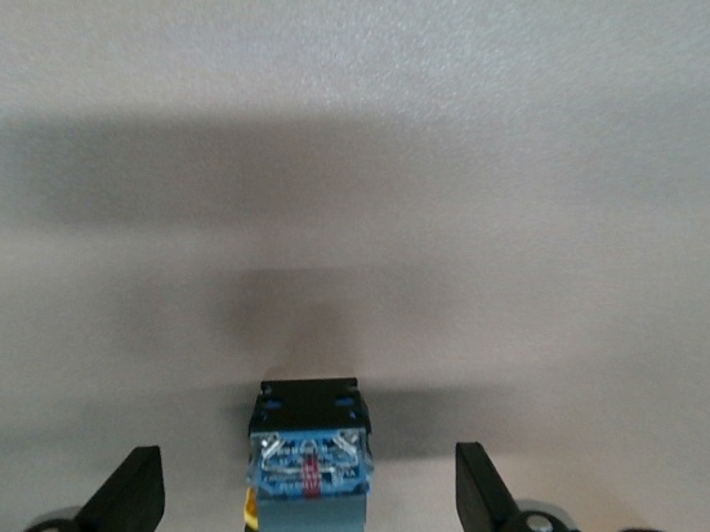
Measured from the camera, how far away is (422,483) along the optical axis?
0.575ft

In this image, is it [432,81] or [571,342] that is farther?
[571,342]

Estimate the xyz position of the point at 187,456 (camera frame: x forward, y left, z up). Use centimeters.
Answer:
(16.5, 5.6, -6.4)

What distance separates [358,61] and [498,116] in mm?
41

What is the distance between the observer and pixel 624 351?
6.48 inches

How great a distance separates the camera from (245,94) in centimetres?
13.2

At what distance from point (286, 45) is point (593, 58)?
0.08m

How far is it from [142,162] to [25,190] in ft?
0.11

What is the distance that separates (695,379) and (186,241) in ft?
0.57

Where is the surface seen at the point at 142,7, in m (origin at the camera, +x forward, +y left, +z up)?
(0.124, 0.054, 0.065)

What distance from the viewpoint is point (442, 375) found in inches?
6.39

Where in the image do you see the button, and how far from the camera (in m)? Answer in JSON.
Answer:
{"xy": [308, 463], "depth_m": 0.134}

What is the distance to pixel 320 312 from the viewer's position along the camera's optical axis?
0.501ft

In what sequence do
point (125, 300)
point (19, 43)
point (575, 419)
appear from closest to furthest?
point (19, 43) < point (125, 300) < point (575, 419)

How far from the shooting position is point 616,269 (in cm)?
15.6

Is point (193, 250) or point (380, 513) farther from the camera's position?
point (380, 513)

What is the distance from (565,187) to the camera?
14.6 cm

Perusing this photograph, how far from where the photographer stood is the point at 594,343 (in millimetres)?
163
